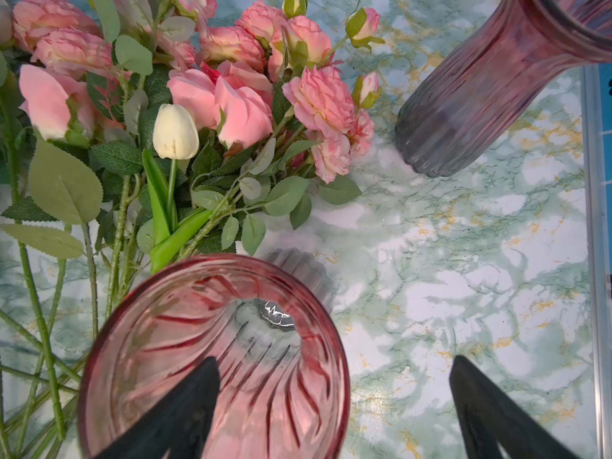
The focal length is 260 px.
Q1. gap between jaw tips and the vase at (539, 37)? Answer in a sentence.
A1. It measures 19.0 cm.

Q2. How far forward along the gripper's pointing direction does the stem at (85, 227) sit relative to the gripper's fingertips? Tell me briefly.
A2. Roughly 14.9 cm.

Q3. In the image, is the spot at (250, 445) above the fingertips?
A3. No.

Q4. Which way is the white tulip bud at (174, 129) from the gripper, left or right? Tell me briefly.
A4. Looks like left.

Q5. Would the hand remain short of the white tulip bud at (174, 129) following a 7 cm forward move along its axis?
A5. Yes

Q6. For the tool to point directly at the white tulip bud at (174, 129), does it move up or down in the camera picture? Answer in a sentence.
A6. It's up.

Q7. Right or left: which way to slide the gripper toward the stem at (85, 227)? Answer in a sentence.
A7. Pretty sure it's left.

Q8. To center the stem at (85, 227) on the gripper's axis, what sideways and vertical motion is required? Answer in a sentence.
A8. You'd move 23.0 cm left and 2.1 cm down.

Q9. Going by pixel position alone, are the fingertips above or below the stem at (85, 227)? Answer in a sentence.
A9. In the photo, the fingertips are below the stem at (85, 227).

